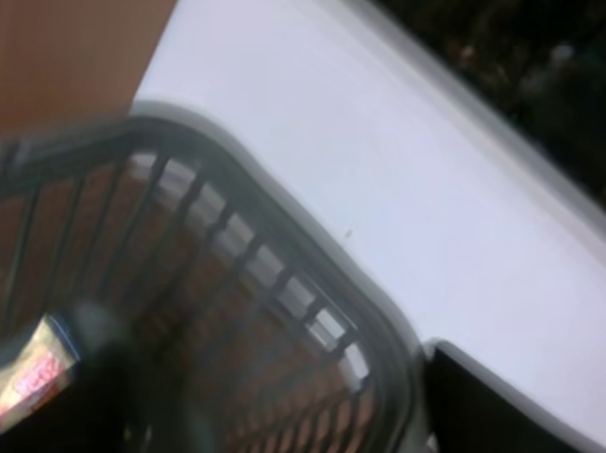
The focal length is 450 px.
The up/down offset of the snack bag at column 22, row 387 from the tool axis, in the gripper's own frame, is 0.261 meters down.
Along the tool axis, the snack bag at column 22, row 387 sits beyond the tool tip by 0.228 meters.
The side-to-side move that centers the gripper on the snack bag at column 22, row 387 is 0.234 meters to the left.
